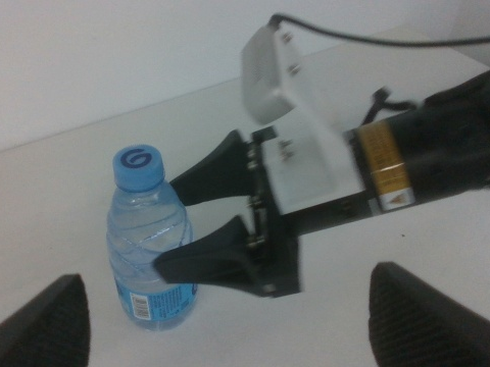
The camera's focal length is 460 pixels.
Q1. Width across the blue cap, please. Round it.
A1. 3 cm

